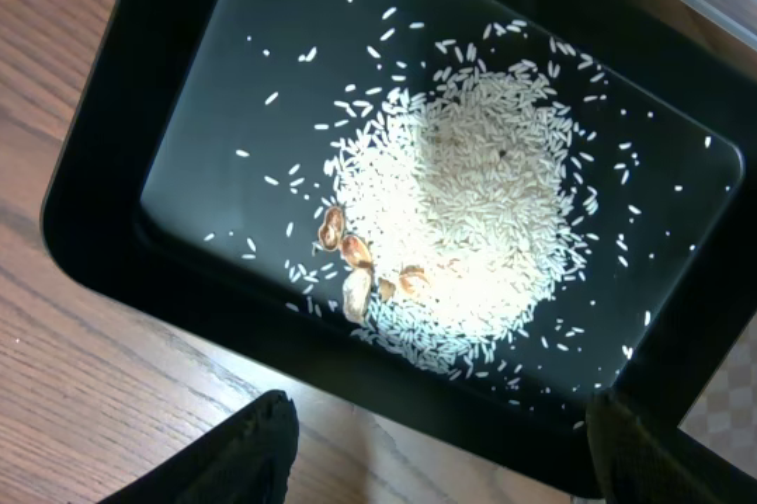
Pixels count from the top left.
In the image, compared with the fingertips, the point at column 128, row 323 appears higher.
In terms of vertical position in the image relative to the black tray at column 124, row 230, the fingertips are further down.
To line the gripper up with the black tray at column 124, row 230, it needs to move 14 cm left.
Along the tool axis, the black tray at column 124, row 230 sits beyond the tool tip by 11 cm.
